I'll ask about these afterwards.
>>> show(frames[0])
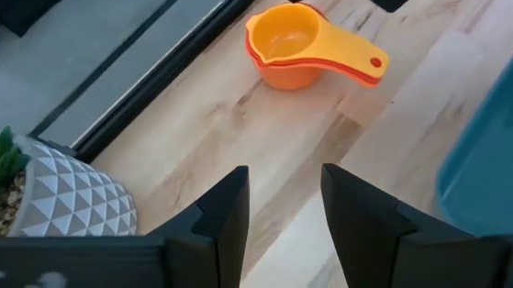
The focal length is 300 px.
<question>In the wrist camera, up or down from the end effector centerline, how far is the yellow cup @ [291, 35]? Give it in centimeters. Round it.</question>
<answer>up 4</answer>
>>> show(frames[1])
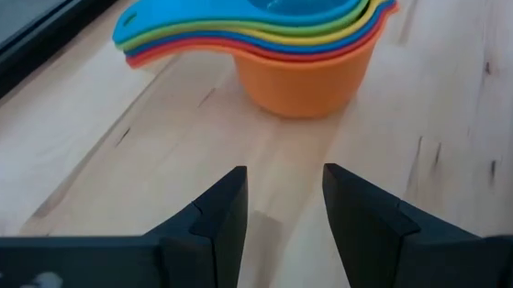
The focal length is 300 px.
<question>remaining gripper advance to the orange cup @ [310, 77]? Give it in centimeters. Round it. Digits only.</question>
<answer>5</answer>
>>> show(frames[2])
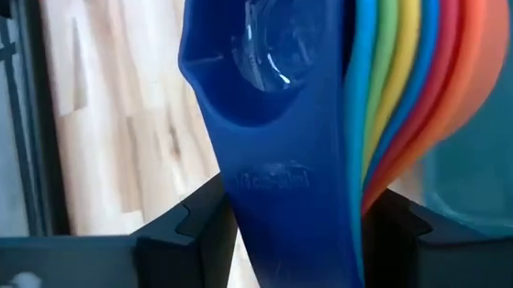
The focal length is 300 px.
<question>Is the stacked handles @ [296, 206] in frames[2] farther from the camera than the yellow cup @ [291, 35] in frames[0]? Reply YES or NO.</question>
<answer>NO.</answer>
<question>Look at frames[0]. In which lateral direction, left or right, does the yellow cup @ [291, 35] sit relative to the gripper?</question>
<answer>right</answer>
